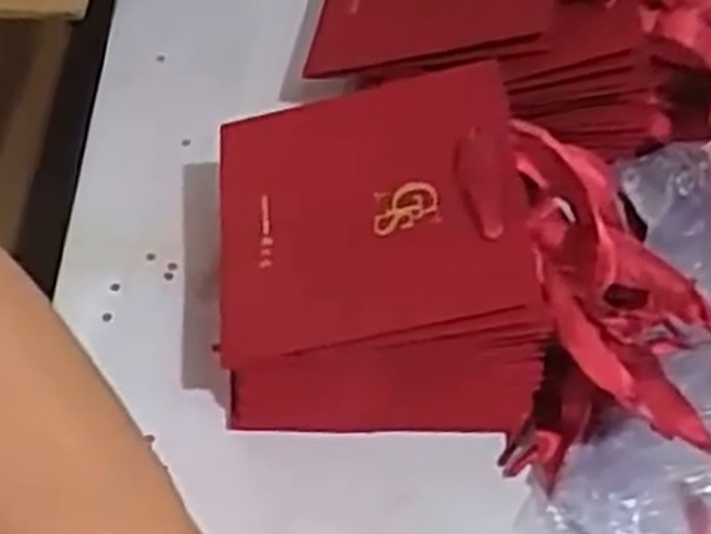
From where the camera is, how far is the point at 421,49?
0.587 m

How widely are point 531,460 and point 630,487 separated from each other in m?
0.047

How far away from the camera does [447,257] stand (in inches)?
18.12

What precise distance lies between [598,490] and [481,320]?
0.355 feet

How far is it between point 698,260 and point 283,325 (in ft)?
0.749

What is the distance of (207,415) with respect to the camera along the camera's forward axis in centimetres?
50.6

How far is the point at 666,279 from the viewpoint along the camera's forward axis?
0.485 m

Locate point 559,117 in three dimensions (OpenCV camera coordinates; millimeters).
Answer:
(110, -80, 581)

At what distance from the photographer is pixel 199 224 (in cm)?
56.3

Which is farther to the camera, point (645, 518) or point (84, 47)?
point (84, 47)

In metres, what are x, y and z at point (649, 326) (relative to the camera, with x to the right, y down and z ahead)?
(0.146, 0.030, 0.533)

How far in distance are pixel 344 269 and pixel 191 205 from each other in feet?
0.459

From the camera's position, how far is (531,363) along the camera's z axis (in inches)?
19.26

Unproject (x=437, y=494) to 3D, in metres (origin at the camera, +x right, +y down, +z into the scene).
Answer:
(0.039, 0.108, 0.496)

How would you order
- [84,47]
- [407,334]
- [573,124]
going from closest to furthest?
[407,334]
[573,124]
[84,47]

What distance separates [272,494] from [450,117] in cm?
19.4

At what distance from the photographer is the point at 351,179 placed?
1.648ft

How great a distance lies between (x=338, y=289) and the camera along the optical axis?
46.8 centimetres

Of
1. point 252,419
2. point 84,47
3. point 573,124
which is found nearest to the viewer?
point 252,419

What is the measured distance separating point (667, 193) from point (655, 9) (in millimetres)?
97

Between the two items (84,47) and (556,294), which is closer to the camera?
(556,294)

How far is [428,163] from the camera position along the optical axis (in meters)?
0.493
